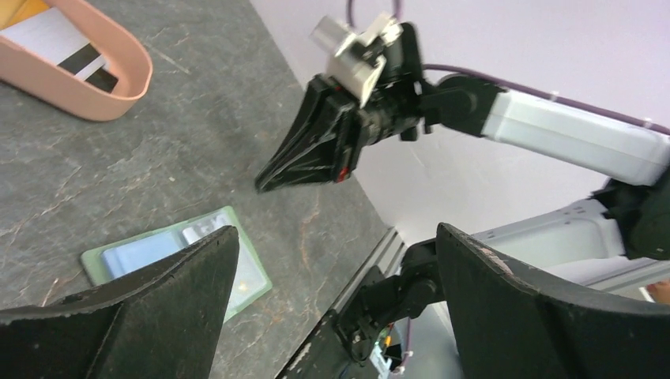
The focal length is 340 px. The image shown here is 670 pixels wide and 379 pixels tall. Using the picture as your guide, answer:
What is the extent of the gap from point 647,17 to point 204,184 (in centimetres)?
73.9

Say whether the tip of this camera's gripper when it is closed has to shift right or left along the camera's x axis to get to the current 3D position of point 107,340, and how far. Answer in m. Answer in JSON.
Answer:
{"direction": "left", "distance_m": 0.043}

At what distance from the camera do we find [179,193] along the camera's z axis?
0.348 m

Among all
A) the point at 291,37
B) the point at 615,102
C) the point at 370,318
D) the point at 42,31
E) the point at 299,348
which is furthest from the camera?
the point at 291,37

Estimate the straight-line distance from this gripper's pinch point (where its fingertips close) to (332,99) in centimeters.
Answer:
19.8

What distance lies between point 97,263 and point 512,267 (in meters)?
0.276

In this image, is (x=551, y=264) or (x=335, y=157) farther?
(x=551, y=264)

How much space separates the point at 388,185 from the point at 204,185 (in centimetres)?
48.8

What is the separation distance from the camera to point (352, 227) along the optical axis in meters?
0.638

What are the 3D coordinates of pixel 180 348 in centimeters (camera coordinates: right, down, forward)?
(-4.5, 4.4, 9.4)

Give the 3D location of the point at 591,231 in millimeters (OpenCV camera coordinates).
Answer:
(278, 46, 375)

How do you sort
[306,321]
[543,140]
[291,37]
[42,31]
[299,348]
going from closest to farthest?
[42,31]
[543,140]
[299,348]
[306,321]
[291,37]

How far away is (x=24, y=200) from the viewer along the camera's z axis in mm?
236

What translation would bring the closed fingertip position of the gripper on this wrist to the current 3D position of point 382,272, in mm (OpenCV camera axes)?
(77, 130, 467)

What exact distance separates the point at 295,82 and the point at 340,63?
48.5 centimetres

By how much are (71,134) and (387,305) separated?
0.411m

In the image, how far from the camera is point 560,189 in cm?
67.7

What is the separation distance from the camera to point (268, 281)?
37.9 centimetres

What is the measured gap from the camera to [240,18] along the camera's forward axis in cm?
68.9

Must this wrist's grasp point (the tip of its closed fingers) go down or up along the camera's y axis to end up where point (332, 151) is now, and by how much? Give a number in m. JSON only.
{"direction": "up", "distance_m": 0.059}

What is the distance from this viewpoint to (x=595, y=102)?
61.4 centimetres

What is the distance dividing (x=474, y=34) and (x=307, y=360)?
25.34 inches

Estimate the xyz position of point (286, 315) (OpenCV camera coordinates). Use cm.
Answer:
(-6.1, 14.1, 38.5)

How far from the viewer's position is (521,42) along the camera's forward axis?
63.7 centimetres

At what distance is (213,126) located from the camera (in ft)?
1.465

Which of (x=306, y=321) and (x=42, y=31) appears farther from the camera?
(x=306, y=321)

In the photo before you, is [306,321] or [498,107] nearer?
[498,107]
